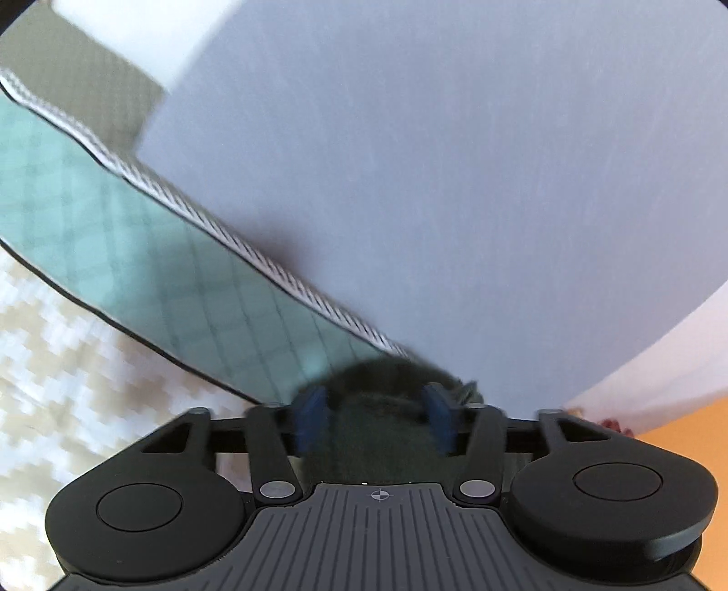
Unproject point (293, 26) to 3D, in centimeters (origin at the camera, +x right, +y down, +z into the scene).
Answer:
(-5.2, -17.6, 15.0)

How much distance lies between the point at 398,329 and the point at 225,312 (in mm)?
173

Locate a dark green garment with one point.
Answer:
[378, 423]

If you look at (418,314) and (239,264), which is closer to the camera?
(239,264)

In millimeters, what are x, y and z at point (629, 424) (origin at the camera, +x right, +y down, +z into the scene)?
(775, 357, 769)

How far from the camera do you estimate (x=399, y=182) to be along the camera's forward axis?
0.769ft

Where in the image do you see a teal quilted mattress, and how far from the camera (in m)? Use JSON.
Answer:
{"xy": [136, 255], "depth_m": 0.179}

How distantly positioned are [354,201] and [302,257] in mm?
66

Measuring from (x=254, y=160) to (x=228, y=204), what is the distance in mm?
42

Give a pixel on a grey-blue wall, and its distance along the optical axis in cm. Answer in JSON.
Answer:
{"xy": [432, 182], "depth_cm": 23.6}

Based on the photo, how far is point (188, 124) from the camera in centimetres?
18.4

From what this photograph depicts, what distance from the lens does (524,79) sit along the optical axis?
18.0 cm

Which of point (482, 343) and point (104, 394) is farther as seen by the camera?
point (482, 343)

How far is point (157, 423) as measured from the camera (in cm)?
15.7

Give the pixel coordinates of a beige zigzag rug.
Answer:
(54, 364)

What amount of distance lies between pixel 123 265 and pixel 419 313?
257 mm

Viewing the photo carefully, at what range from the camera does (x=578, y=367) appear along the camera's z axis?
16.56 inches

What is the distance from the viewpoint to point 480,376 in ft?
1.323

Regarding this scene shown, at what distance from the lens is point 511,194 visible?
0.244m

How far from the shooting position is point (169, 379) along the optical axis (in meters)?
0.174

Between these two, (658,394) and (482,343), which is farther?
(658,394)
